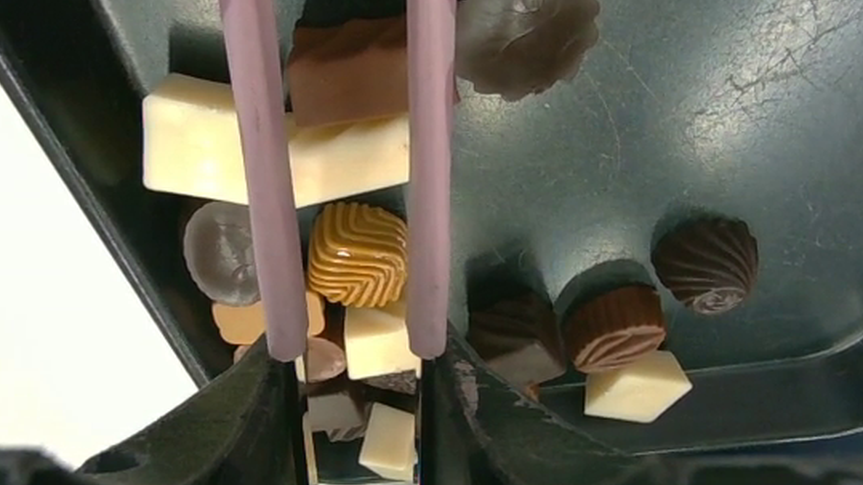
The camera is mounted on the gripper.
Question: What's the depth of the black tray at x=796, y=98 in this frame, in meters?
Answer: 0.171 meters.

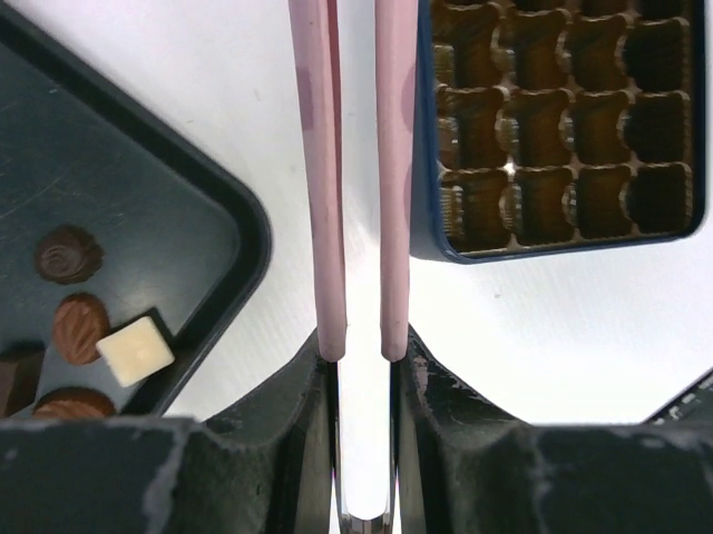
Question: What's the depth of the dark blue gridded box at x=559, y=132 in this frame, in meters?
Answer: 0.280 meters.

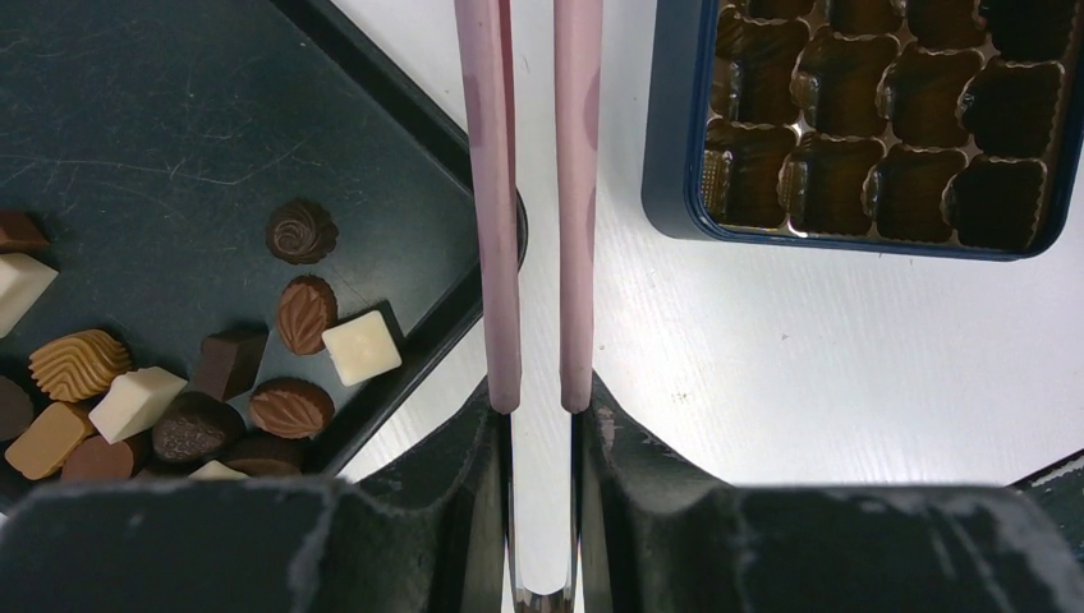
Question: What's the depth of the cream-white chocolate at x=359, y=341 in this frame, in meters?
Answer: 0.241 meters.

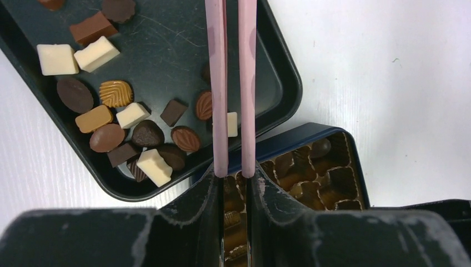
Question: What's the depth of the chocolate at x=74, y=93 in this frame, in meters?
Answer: 0.227 meters.

